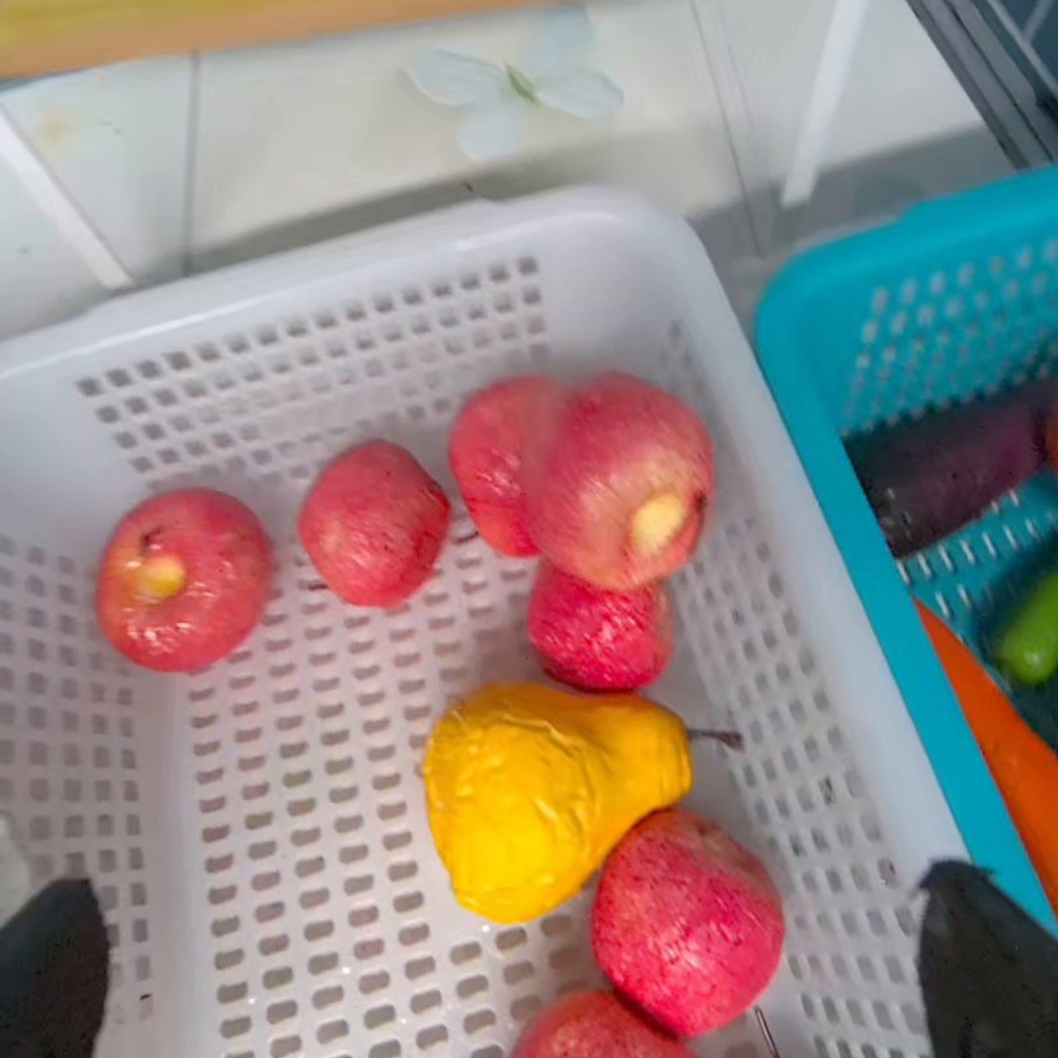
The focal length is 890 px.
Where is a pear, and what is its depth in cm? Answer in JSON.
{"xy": [536, 791], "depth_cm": 25.5}
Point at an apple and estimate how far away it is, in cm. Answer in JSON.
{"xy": [684, 915], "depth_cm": 25.0}
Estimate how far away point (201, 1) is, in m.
0.27
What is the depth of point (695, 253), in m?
0.29
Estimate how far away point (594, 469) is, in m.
0.26
